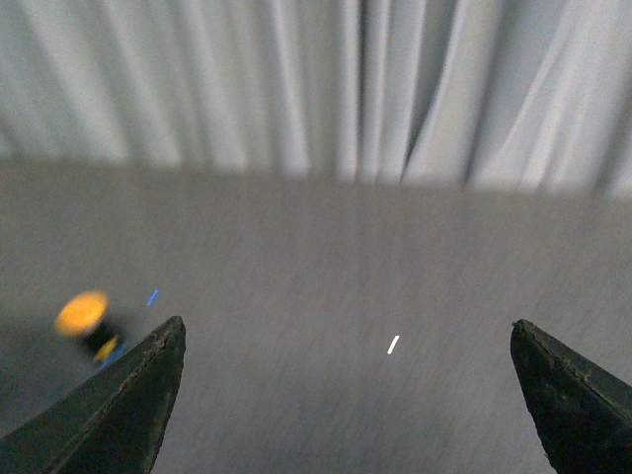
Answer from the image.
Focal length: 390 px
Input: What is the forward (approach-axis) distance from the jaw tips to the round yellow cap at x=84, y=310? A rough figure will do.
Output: 18 cm.
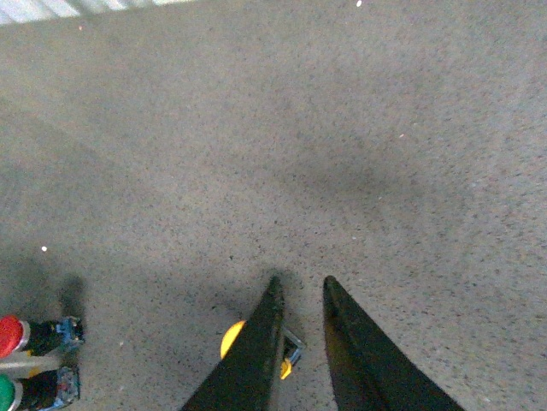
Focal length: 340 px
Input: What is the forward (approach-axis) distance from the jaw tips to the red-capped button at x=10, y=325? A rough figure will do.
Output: 14 cm.
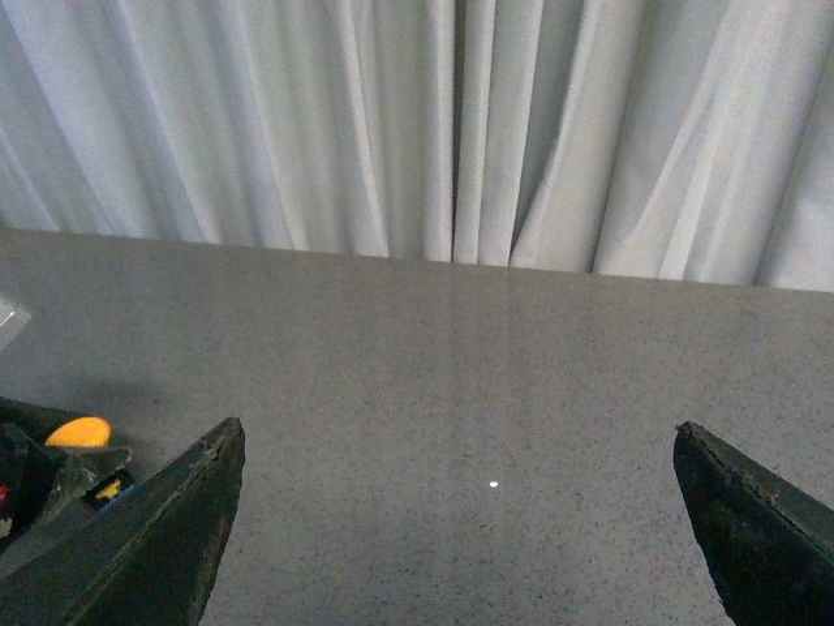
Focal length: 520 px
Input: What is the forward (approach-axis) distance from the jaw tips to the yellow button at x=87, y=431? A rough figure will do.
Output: 18 cm.
